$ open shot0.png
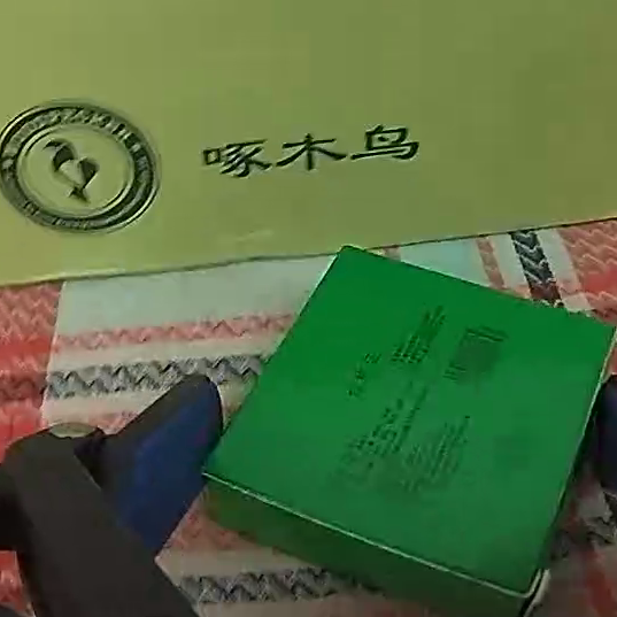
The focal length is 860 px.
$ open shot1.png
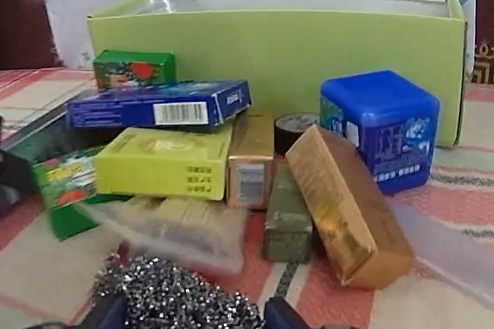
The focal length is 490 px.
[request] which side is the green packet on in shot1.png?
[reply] left
